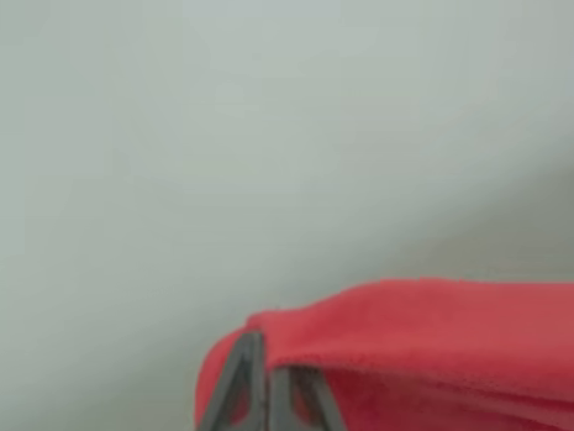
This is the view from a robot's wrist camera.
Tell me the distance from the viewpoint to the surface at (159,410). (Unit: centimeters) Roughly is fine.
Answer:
34 cm
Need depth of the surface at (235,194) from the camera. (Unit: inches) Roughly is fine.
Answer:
19 in
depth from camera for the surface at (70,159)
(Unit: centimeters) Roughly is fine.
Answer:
40 cm
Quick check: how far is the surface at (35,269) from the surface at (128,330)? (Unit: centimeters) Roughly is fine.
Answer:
9 cm
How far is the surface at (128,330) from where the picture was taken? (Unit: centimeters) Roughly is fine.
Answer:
47 cm
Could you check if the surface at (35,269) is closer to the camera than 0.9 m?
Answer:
Yes
